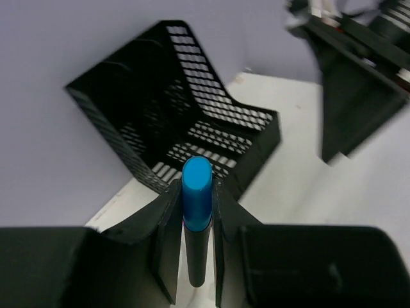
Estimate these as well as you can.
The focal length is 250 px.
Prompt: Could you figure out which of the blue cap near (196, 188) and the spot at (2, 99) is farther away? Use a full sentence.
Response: Ranking the blue cap near (196, 188) and the spot at (2, 99) by depth, the farther comes out as the spot at (2, 99).

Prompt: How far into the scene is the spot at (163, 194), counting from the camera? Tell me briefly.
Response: The depth of the spot at (163, 194) is 116mm.

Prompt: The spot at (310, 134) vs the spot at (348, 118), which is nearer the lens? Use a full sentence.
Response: The spot at (310, 134) and the spot at (348, 118) differ in depth, and the closer of them is the spot at (348, 118).

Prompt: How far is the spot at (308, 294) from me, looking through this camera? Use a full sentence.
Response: The z-distance from the camera to the spot at (308, 294) is 29mm.

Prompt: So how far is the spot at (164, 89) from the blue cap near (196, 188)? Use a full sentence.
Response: The actual distance between the spot at (164, 89) and the blue cap near (196, 188) is close to 498mm.

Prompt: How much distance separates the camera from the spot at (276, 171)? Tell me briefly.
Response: The spot at (276, 171) lies at roughly 515mm from the camera.

